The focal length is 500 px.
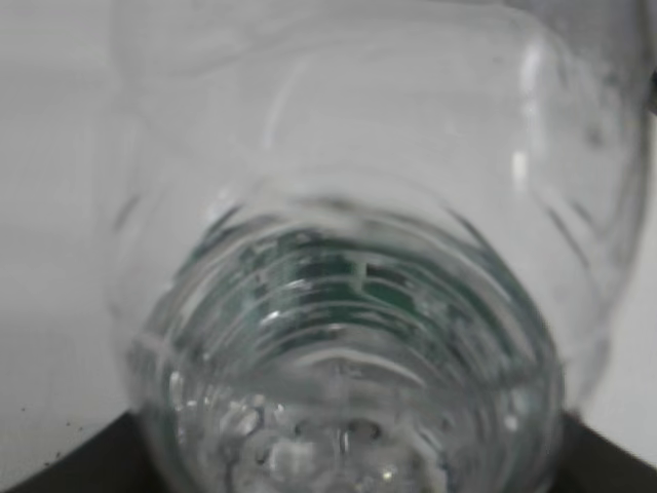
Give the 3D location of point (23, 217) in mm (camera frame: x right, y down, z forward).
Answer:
(-133, -5, 222)

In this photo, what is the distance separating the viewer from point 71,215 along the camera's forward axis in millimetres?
226

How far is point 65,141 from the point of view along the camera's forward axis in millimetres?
270

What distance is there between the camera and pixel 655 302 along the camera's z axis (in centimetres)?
21.1

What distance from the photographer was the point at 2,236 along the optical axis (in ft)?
0.695

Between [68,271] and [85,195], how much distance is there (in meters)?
0.051

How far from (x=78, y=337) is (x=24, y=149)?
0.135m

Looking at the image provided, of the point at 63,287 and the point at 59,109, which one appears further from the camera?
the point at 59,109

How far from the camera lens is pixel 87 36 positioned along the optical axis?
375 millimetres

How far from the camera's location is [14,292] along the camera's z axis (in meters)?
0.190

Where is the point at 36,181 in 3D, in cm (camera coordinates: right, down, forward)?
(-13.9, -2.3, 24.2)

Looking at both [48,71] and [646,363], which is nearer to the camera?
[646,363]

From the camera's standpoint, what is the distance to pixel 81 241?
213mm

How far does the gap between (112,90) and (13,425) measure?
0.697ft

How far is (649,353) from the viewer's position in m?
0.193

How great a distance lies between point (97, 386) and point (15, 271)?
0.068m

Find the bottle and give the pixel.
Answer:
[349,309]
